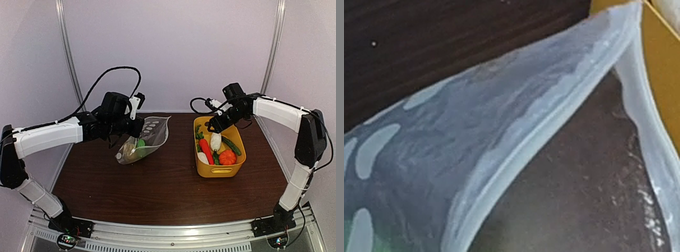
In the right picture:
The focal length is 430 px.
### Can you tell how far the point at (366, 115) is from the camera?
35.8 cm

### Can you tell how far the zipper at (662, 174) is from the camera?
15.6 cm

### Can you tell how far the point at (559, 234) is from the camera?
16.1 cm

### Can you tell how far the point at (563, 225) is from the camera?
16.0 cm

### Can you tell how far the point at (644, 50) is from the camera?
32.6 cm

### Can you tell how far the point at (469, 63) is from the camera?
39.5 cm

